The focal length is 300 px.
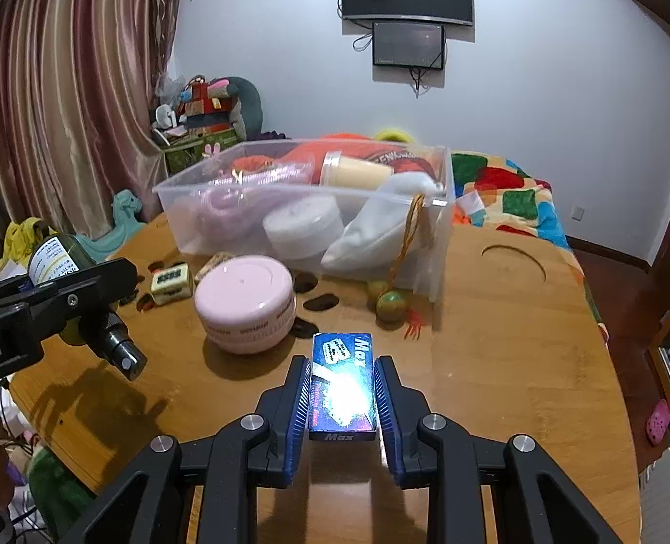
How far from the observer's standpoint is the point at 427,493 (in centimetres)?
10.4

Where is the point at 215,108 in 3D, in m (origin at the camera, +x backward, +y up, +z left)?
(-1.540, 1.021, 0.728)

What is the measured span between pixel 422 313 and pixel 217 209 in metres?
0.176

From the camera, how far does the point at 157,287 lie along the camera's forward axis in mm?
210

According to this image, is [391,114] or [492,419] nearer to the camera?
[492,419]

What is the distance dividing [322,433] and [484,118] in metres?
1.850

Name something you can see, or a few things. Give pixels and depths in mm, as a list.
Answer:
- pink round jar (245, 305): 156 mm
- small blue cardboard box (343, 382): 115 mm

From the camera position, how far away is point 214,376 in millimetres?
163

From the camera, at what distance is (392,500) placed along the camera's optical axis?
0.103m

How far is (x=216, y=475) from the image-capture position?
0.052 metres

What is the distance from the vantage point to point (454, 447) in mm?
60

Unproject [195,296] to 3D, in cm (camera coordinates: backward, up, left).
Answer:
(-16.4, -1.4, 8.3)

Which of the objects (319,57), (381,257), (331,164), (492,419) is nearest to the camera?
(492,419)

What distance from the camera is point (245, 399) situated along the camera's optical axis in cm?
15.0

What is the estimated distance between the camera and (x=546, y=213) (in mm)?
603

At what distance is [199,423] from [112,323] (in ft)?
0.236

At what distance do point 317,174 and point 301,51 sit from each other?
1735mm

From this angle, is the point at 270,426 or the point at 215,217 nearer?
the point at 270,426
